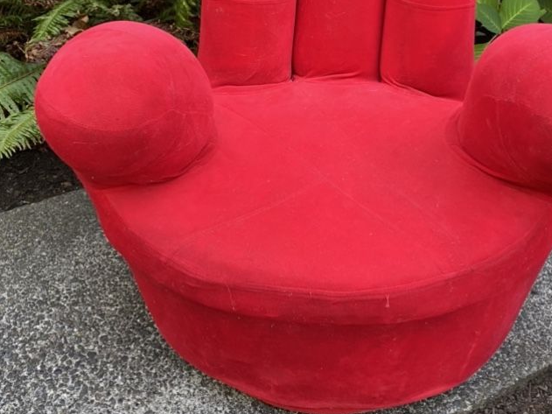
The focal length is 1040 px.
[request] How far is the chair base at (334, 352) from where the picture was taken? Measure in metres.
[reply] 1.34
[request] Say the depth of the chair seat cushion at (331, 208). Measure in metres.
[reply] 1.34
[request] Let me know the depth of the point at (338, 281). Measure in metres.
[reply] 1.26
[request] Range to the point at (479, 232)? Measure in metres.
[reply] 1.32
[request] Estimate how far from the lens the point at (316, 329) is. Measure in metres.
[reply] 1.31
[request] What is the Euclidean distance between the chair seat cushion at (331, 208) and the chair base at (334, 352)? Measure in metres.
[reply] 0.18
[request] does the camera sit more than 3 metres from the point at (243, 56)
[reply] no
